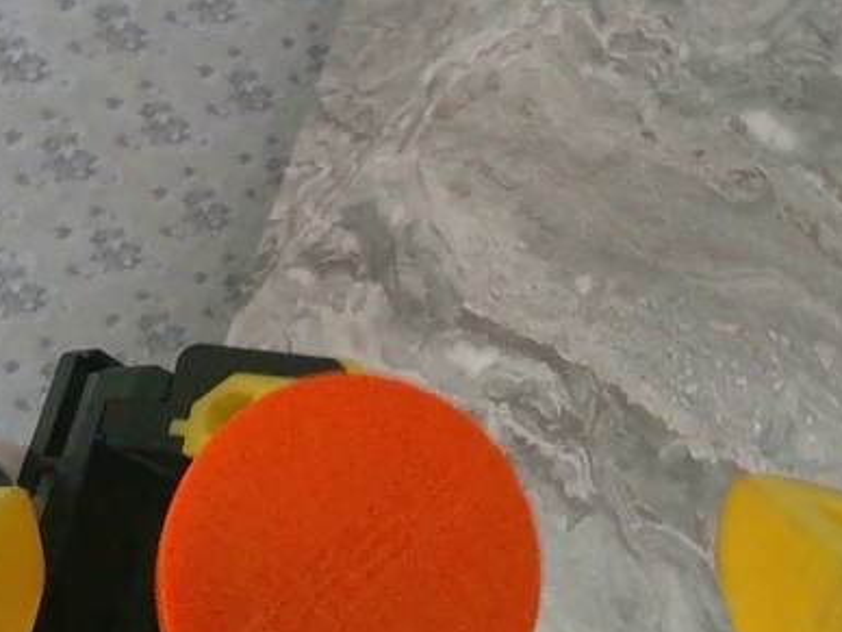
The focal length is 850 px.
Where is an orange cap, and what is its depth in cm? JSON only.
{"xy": [350, 565], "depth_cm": 10.2}
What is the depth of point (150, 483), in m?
0.200
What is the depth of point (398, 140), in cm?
60.8
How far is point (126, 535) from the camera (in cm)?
19.3
